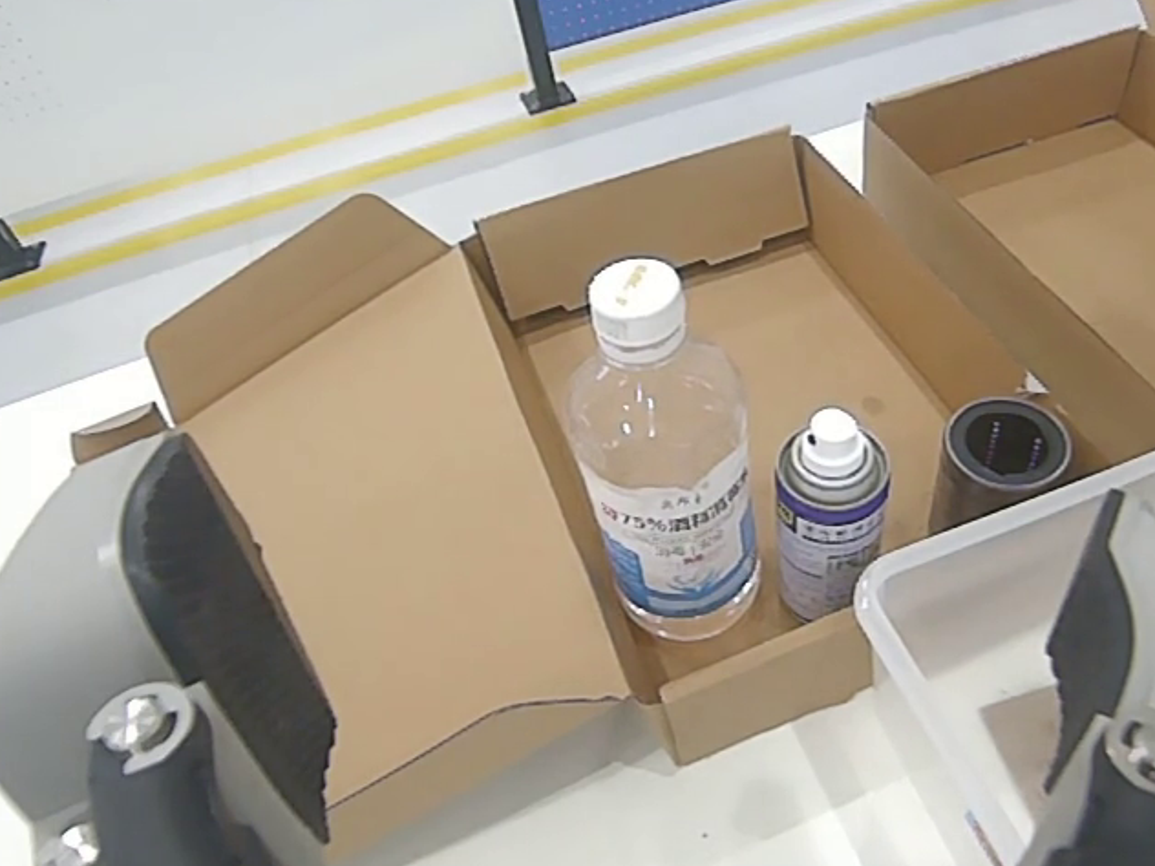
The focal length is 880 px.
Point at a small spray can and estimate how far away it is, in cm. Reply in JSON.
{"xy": [832, 474], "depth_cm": 32.8}
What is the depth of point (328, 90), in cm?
227.1
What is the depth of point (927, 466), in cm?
44.4
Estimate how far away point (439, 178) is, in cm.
218.0
